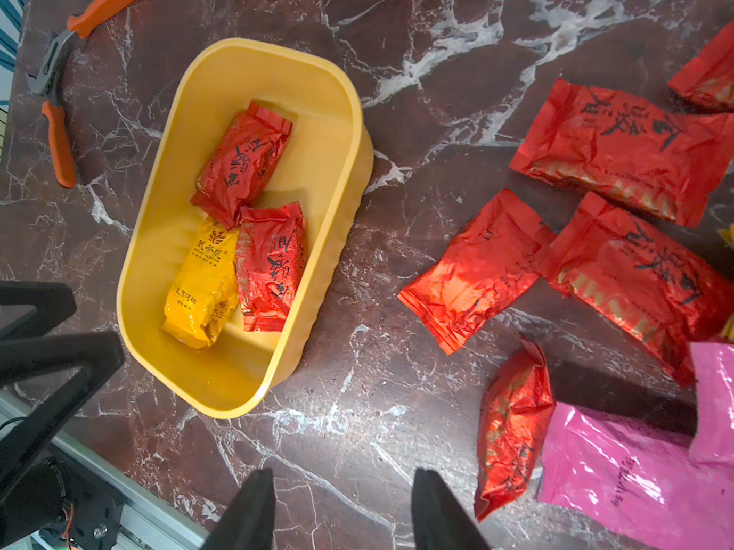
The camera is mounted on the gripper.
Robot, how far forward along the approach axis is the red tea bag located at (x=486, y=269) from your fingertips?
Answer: 14.8 cm
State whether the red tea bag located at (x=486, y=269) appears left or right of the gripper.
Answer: Right
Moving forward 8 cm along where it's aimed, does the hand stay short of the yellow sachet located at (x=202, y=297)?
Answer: Yep
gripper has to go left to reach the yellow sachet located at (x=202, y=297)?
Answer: Yep
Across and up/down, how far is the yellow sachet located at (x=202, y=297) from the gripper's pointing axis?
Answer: 11.5 cm to the left, 5.4 cm down
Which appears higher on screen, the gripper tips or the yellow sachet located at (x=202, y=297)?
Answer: The yellow sachet located at (x=202, y=297)
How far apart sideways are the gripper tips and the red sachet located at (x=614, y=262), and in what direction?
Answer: 15.2 cm to the right
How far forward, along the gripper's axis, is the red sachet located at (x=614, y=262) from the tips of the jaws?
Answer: 12.4 cm
